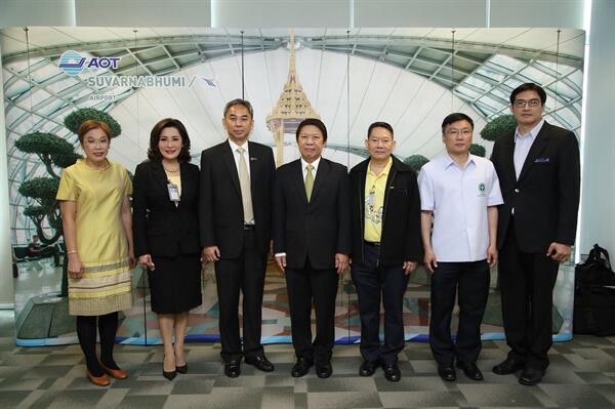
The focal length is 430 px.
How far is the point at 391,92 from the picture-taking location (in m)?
3.39

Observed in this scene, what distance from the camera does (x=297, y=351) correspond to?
2.90 meters

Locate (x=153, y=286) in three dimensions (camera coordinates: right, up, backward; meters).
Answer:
(-0.98, -0.52, -2.77)

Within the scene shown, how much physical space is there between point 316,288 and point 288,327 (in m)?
0.87

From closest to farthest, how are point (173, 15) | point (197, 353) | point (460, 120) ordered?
point (460, 120)
point (197, 353)
point (173, 15)

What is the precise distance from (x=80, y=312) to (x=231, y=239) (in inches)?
40.2

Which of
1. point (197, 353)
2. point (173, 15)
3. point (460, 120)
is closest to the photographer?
point (460, 120)

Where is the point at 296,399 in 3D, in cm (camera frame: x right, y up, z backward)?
(-6, -115, -257)

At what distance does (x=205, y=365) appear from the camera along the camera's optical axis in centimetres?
307

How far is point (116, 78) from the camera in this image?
3311 mm

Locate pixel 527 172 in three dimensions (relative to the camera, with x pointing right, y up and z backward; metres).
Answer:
(1.37, 0.20, -2.70)

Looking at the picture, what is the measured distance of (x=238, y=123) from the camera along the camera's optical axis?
279 centimetres

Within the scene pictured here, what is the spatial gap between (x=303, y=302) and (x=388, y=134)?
121 cm

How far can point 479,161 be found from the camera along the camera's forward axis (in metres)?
2.76

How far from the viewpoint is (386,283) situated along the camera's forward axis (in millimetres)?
2779

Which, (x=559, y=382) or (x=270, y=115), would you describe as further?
(x=270, y=115)

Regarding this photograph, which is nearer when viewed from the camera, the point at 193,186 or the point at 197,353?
the point at 193,186

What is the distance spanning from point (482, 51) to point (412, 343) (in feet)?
7.78

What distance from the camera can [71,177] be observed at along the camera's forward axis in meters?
2.64

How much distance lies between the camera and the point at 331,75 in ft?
11.0

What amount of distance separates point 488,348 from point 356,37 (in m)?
2.62

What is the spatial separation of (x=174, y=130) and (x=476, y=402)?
244 centimetres

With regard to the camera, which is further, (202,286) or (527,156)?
(202,286)
